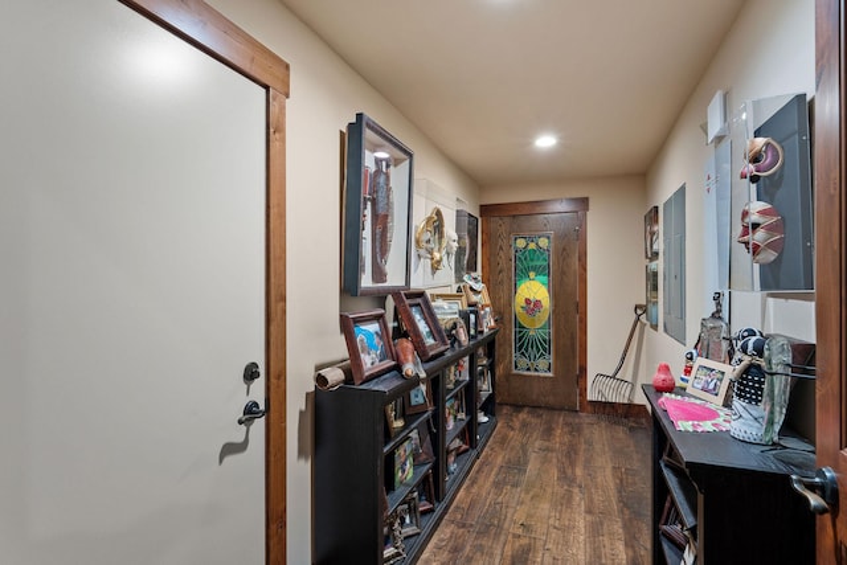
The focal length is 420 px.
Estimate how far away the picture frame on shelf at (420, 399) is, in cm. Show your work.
Opposite edges: (421, 379), (421, 412)
Actual size ≈ 17.5 cm
Size in pixels = 412 − 379 = 33 px
Depth = focal length × actual size / size in pixels = 420 × 17.5 / 33 = 222.7 cm
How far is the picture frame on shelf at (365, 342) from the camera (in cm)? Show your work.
Opposite edges: (346, 312), (363, 383)
Actual size ≈ 33.0 cm
Size in pixels = √((363 − 346)² + (383 − 312)²) = 73 px
Depth = focal length × actual size / size in pixels = 420 × 33.0 / 73 = 189.9 cm
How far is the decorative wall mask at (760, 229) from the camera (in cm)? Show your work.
Opposite edges: (761, 201), (761, 264)
Actual size ≈ 18.3 cm
Size in pixels = 264 − 201 = 63 px
Depth = focal length × actual size / size in pixels = 420 × 18.3 / 63 = 122.0 cm
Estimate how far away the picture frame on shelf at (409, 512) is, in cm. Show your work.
Opposite edges: (408, 494), (411, 536)
Actual size ≈ 21.5 cm
Size in pixels = √((411 − 408)² + (536 − 494)²) = 42 px
Depth = focal length × actual size / size in pixels = 420 × 21.5 / 42 = 215.0 cm
